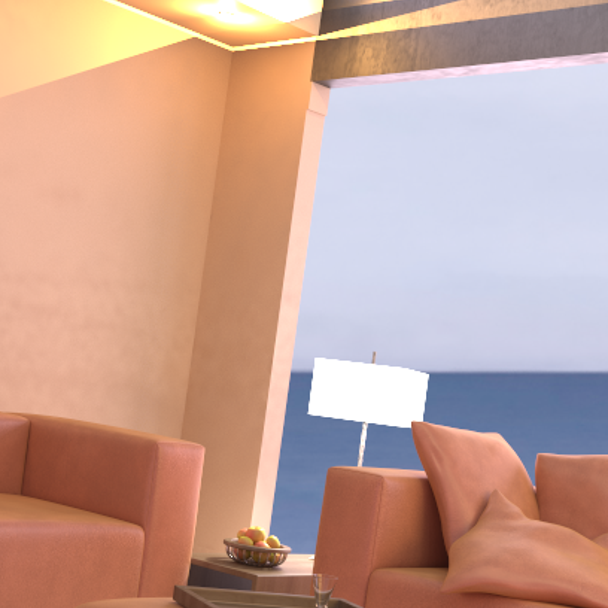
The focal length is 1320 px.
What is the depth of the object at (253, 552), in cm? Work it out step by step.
Endpoints: (223, 542), (290, 554)
True size: about 23.4 cm
Size in the image = sqrt((290 - 223)^2 + (554 - 542)^2) = 68 px
Distance = focal length * true size / size in the image = 1320 * 23.4 / 68 = 454.2 cm
